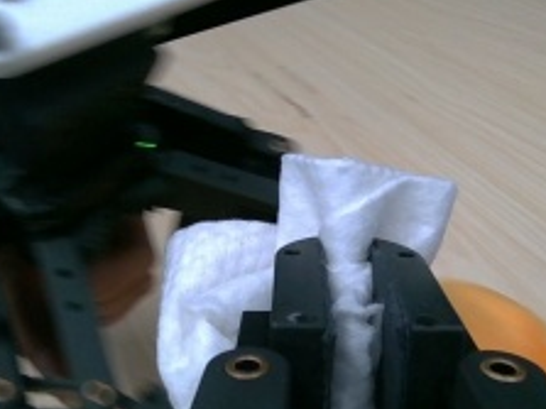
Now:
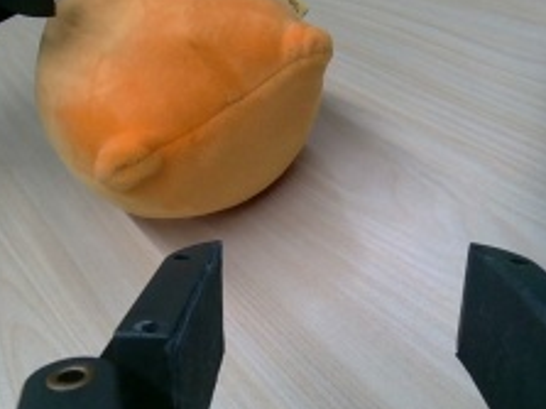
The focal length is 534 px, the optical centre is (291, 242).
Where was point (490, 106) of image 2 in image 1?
out of view
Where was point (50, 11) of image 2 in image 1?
moved
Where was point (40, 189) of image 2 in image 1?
hidden
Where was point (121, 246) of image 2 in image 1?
hidden
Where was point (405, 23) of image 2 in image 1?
out of view
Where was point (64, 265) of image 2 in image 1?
out of view
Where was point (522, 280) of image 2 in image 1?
on the gripper
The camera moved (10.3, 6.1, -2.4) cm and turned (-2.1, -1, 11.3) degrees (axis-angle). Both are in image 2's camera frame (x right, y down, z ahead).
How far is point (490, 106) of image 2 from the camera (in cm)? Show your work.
Match in image 1: out of view, so can't triangulate
Depth ≈ 27.8 cm
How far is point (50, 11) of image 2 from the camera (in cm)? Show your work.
Match in image 1: it moved, so can't triangulate
Depth ≈ 20.2 cm
